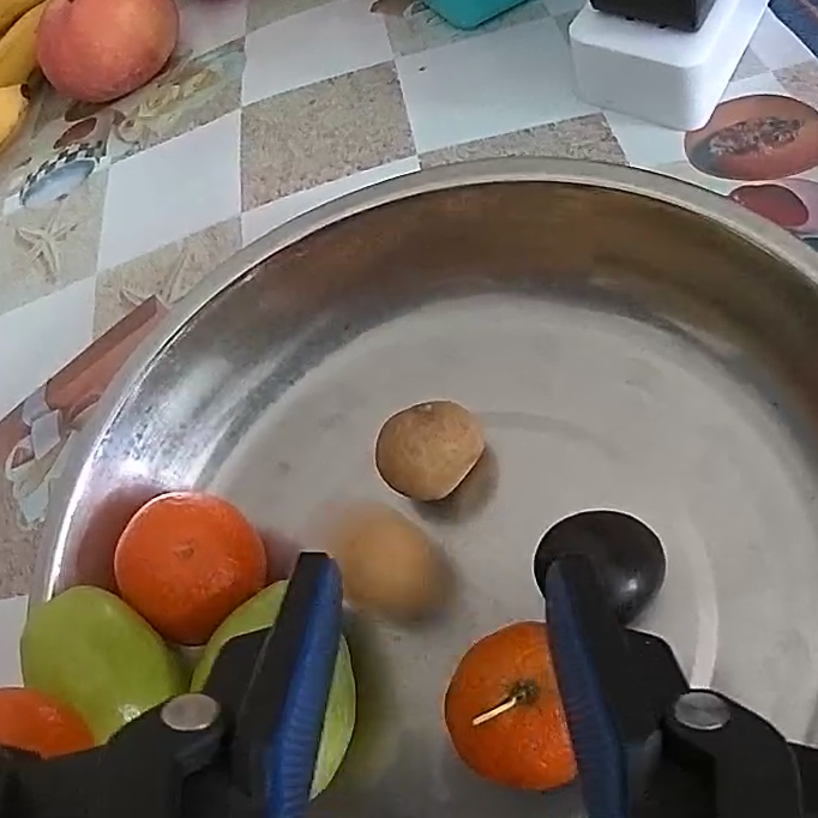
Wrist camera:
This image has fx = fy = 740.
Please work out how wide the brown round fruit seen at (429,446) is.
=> 2.3 cm
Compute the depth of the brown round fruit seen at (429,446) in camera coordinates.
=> 17.5 cm
